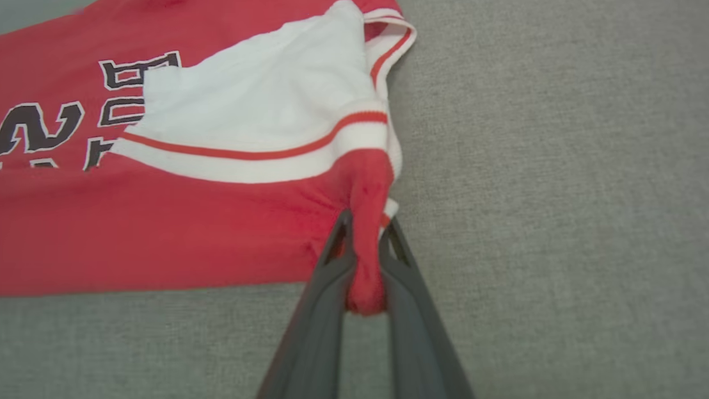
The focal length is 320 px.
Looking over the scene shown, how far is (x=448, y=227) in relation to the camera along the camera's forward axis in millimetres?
139

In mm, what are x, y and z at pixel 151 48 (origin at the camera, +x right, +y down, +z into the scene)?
(-133, -99, 207)

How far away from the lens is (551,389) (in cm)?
11.3

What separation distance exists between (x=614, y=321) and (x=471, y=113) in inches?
4.31

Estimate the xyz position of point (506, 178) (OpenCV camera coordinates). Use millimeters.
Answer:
(70, -10, 142)

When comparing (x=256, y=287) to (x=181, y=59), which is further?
(x=181, y=59)

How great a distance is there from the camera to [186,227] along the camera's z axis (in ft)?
0.50

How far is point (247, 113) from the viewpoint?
164mm

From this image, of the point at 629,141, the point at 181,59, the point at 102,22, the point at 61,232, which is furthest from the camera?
the point at 102,22

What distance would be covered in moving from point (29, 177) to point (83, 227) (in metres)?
0.05

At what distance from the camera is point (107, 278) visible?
0.15 metres

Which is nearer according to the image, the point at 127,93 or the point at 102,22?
the point at 127,93

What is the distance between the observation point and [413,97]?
16.4cm

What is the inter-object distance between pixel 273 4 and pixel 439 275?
0.19 metres

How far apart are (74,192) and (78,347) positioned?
0.262ft

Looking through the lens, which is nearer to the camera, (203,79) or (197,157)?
(197,157)

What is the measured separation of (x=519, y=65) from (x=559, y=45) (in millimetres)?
26

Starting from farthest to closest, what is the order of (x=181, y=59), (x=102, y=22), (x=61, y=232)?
(x=102, y=22) > (x=181, y=59) > (x=61, y=232)

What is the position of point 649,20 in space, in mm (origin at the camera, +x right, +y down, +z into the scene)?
(163, -99, 158)

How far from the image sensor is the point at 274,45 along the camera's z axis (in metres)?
0.18

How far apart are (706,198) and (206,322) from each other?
0.757 ft

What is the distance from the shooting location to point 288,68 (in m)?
0.17

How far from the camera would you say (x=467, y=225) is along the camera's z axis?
0.14m
